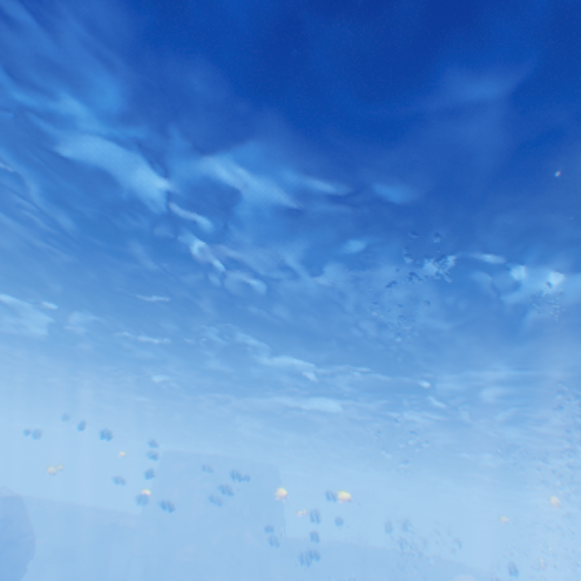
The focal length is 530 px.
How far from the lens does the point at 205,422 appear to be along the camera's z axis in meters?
40.9

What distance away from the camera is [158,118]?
392 inches

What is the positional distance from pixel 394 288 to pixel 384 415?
1622 centimetres

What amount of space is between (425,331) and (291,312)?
4471 mm

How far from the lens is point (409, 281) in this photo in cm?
1467

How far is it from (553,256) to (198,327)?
13.1 meters

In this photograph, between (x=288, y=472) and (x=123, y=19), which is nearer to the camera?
(x=123, y=19)

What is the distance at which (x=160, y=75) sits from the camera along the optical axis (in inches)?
350

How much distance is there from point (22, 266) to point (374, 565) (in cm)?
3185

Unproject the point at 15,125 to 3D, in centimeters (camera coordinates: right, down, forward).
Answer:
(-578, -349, 1076)

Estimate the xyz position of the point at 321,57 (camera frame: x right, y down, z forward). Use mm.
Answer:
(476, -3683, 8076)

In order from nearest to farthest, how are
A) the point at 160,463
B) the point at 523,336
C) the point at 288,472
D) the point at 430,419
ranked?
1. the point at 523,336
2. the point at 430,419
3. the point at 160,463
4. the point at 288,472

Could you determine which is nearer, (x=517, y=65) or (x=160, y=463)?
(x=517, y=65)

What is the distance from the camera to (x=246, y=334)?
20.8 metres

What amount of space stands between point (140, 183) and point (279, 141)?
12.8 feet

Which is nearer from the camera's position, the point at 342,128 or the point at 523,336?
the point at 342,128

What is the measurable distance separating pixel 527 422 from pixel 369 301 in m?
14.7

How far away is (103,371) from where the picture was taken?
3042 centimetres

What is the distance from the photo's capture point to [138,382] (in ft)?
104

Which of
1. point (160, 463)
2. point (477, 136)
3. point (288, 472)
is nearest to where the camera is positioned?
point (477, 136)

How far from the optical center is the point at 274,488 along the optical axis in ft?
89.2

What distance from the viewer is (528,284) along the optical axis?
13.9 meters

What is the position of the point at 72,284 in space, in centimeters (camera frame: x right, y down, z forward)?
(-778, -27, 1874)
